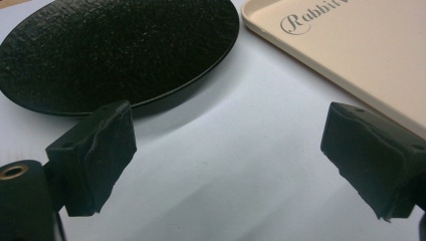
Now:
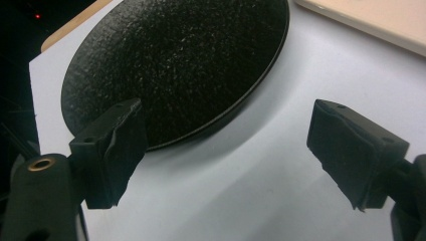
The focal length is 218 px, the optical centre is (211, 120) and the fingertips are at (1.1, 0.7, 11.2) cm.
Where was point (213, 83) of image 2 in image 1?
[167, 70]
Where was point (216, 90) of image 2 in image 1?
[169, 75]
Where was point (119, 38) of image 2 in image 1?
[78, 19]
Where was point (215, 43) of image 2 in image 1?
[174, 41]
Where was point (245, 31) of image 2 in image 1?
[202, 36]
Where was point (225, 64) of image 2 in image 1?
[180, 58]
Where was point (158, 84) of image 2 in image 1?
[113, 65]
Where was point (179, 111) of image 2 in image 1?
[131, 88]
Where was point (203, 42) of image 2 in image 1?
[163, 39]
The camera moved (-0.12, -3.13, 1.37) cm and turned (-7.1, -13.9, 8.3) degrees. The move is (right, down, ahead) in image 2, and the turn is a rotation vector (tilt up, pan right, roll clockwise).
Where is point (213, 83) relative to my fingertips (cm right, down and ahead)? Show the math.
In image 1: (167, 70)
Lens distortion: small
Without the rotation = (167, 70) rotated by (7.1, 13.9, -8.3) degrees = (211, 45)
Shift in y = 45 - 83 = -38 px
Pixels from centre = 45 - 120 = -75 px
Depth = (focal length * move down - pixels from centre * move ahead) / shift = (218 * (-3.13) - (-75) * 1.37) / (-38) = (-682.34 - (-102.75)) / (-38) = -579.59 / (-38) = 15.3 cm
Right of the camera = (x - centre x) * depth / focal length = (213 - 211) * 15.3 / 218 = 0.1 cm
Down from the camera = (y - centre y) * depth / focal length = (83 - 120) * 15.3 / 218 = -2.6 cm
From the fingertips = (right, down, depth) - fingertips = (0.1, -2.6, 15.3) - (1.1, 0.7, 11.2) = (-1.0, -3.3, 4.1) cm
Between the fingers? no
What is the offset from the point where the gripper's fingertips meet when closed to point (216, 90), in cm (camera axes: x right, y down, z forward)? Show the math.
In image 1: (169, 75)
Lens distortion: small
Without the rotation = (169, 75) rotated by (7.1, 13.9, -8.3) degrees = (214, 50)
Shift in y = 50 - 90 = -40 px
Pixels from centre = 50 - 120 = -70 px
Depth = (focal length * move down - pixels from centre * move ahead) / shift = (218 * (-3.13) - (-70) * 1.37) / (-40) = (-682.34 - (-95.9)) / (-40) = -586.44 / (-40) = 14.7 cm
Right of the camera = (x - centre x) * depth / focal length = (216 - 211) * 14.7 / 218 = 0.3 cm
Down from the camera = (y - centre y) * depth / focal length = (90 - 120) * 14.7 / 218 = -2.0 cm
From the fingertips = (right, down, depth) - fingertips = (0.3, -2.0, 14.7) - (1.1, 0.7, 11.2) = (-0.8, -2.7, 3.5) cm
Between the fingers? no
